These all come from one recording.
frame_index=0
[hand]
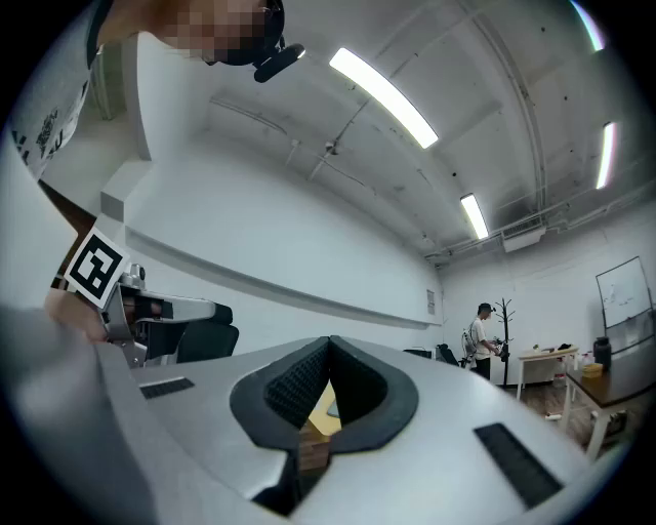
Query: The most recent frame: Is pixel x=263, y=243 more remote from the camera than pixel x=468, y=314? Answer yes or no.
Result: no
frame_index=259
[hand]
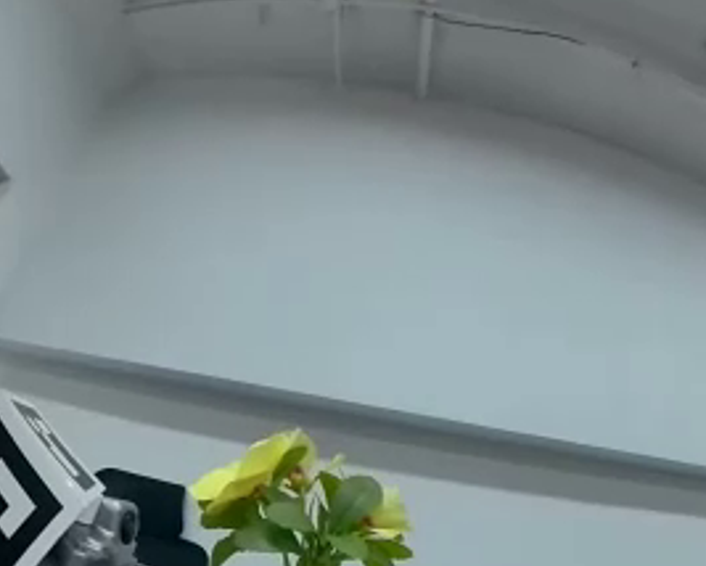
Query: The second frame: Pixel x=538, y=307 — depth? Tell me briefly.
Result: 130 centimetres.
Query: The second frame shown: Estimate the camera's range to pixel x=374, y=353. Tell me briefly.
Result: About 127 centimetres from the camera.
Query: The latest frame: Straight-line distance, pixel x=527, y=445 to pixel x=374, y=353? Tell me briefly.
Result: Roughly 58 centimetres in a straight line.
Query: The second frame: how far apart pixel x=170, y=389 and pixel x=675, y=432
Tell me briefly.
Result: They're about 177 centimetres apart.
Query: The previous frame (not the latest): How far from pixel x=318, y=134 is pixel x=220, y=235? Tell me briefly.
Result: That's roughly 171 centimetres.
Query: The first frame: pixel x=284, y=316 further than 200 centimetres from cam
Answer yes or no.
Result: no
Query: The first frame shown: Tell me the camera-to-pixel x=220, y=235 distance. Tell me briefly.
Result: I'd say 131 centimetres.
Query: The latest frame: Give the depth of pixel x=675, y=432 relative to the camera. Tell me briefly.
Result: Estimated at 95 centimetres.
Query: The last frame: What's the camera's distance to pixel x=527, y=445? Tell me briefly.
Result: Looks like 112 centimetres.
